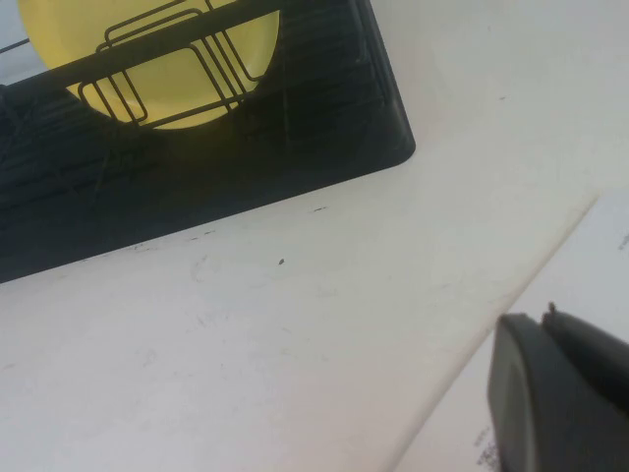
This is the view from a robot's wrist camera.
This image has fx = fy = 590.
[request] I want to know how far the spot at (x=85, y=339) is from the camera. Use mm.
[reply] I'd estimate 368 mm.
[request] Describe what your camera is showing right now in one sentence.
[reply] A black rack with wire dividers and a yellow round item in it sits on a scuffed whitish surface, with part of a dark gripper showing at the lower right.
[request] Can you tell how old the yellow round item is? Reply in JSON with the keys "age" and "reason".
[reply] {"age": null, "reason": "The photo doesn't show how old the yellow round item is."}
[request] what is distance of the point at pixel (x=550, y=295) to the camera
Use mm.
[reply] Approximately 280 mm.
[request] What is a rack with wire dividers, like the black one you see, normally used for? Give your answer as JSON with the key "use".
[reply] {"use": "holding dishes such as plates upright, often so they can drain and dry"}
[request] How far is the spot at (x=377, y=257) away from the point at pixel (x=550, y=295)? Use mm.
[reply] Around 95 mm, point to point.
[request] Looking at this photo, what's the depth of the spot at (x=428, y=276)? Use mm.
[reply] About 316 mm from the camera.
